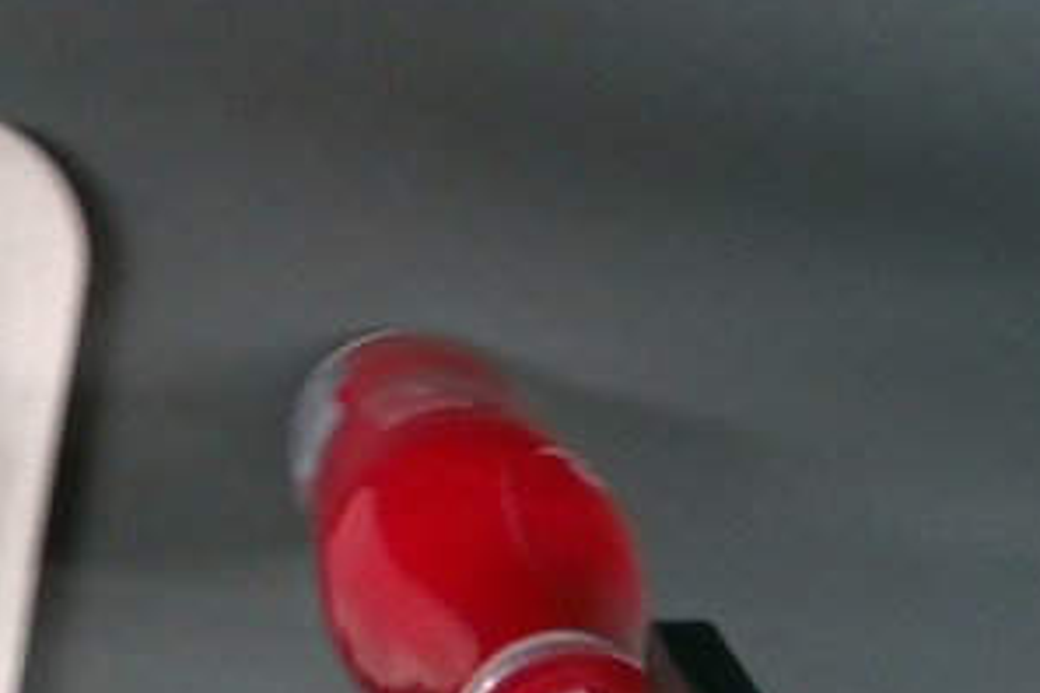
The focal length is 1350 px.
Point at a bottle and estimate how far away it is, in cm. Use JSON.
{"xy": [470, 547], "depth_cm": 19.1}
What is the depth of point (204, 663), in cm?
32.6
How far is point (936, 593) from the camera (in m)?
0.330
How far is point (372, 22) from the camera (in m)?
0.319
